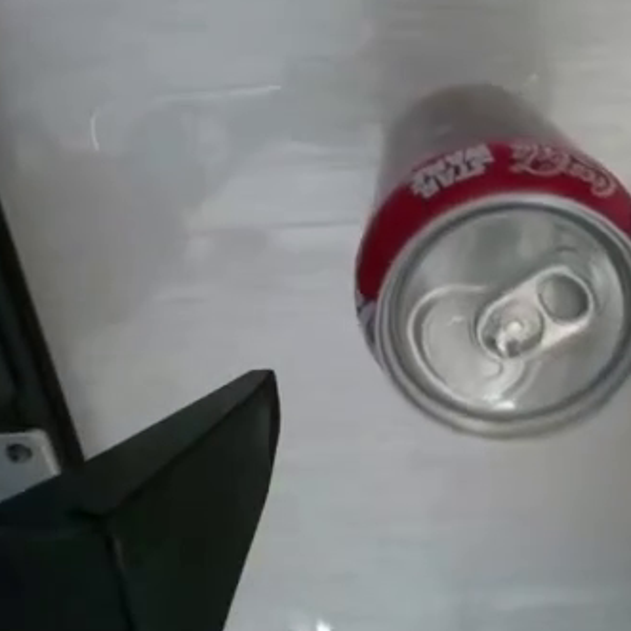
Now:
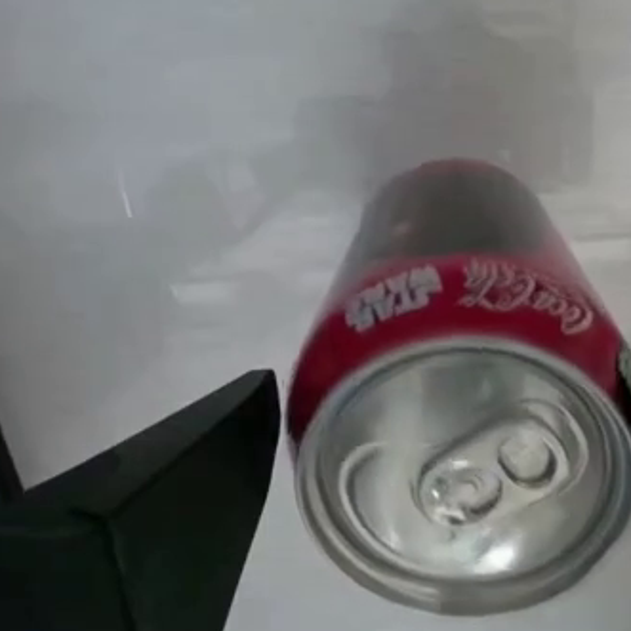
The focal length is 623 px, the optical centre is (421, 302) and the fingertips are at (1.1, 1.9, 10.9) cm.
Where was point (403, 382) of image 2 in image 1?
[462, 236]
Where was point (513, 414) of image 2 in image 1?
[550, 263]
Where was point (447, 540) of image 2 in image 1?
[495, 374]
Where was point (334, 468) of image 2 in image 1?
[404, 314]
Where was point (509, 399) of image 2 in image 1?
[547, 250]
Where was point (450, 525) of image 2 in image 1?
[500, 358]
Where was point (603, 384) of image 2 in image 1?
[627, 233]
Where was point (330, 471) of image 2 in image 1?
[401, 318]
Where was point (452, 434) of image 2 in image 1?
[501, 280]
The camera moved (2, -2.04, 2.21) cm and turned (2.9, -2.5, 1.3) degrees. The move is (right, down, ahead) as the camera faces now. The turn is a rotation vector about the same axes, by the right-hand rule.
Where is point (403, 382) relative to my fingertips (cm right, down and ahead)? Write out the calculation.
In image 1: (462, 236)
Lens distortion: small
Without the rotation = (462, 236) rotated by (-2.9, 2.5, -1.3) degrees = (488, 266)
Parallax in y = 266 − 382 = -116 px
Pixels from centre = 266 − 302 = -36 px
Depth = (focal length × move down − pixels from centre × move ahead) / parallax = (623 × (-2.04) − (-36) × 2.21) / (-116) = (-1270.92 − (-79.56)) / (-116) = -1191.36 / (-116) = 10.3 cm
Right of the camera = (x − centre x) × depth / focal length = (403 − 421) × 10.3 / 623 = -0.3 cm
Down from the camera = (y − centre y) × depth / focal length = (382 − 302) × 10.3 / 623 = 1.3 cm
Offset = (right, down, depth) − fingertips = (-0.3, 1.3, 10.3) − (1.1, 1.9, 10.9) = (-1.4, -0.6, -0.6) cm
Would closing now pinch that exact spot? yes
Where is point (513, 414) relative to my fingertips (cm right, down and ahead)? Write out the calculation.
In image 1: (550, 263)
Lens distortion: small
Without the rotation = (550, 263) rotated by (-2.9, 2.5, -1.3) degrees = (578, 291)
Parallax in y = 291 − 414 = -123 px
Pixels from centre = 291 − 302 = -11 px
Depth = (focal length × move down − pixels from centre × move ahead) / parallax = (623 × (-2.04) − (-11) × 2.21) / (-123) = (-1270.92 − (-24.31)) / (-123) = -1246.61 / (-123) = 10.1 cm
Right of the camera = (x − centre x) × depth / focal length = (513 − 421) × 10.1 / 623 = 1.5 cm
Down from the camera = (y − centre y) × depth / focal length = (414 − 302) × 10.1 / 623 = 1.8 cm
Offset = (right, down, depth) − fingertips = (1.5, 1.8, 10.1) − (1.1, 1.9, 10.9) = (0.4, -0.1, -0.8) cm
Would closing now pinch that exact spot? yes
